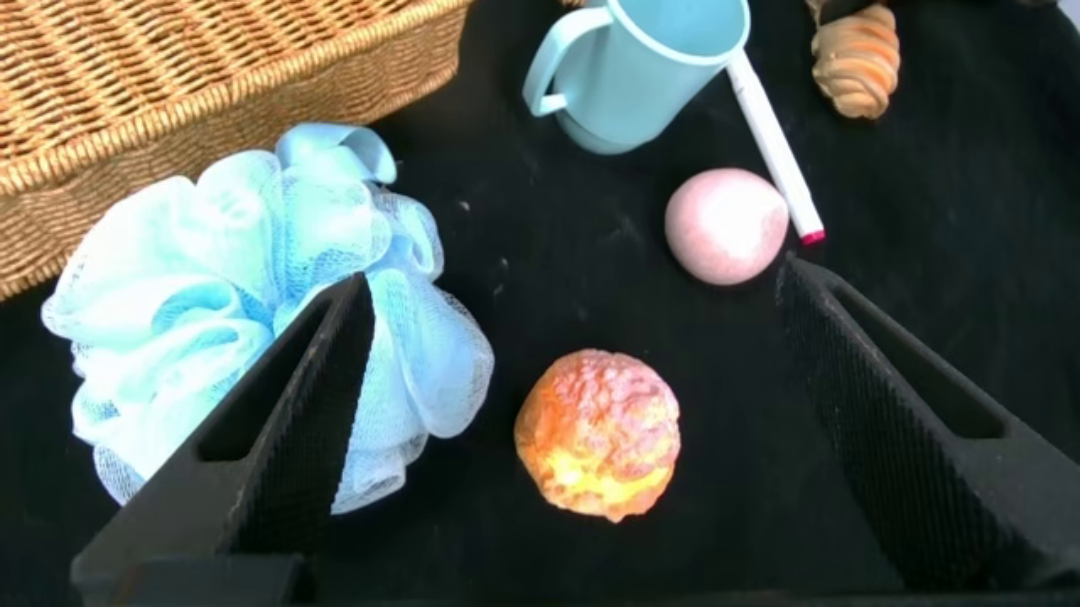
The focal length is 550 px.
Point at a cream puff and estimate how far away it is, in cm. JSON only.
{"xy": [599, 432], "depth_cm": 22.5}
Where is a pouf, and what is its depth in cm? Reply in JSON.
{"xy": [220, 321], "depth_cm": 14.7}
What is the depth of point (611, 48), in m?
0.253
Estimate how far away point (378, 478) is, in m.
0.179
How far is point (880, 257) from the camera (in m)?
0.378
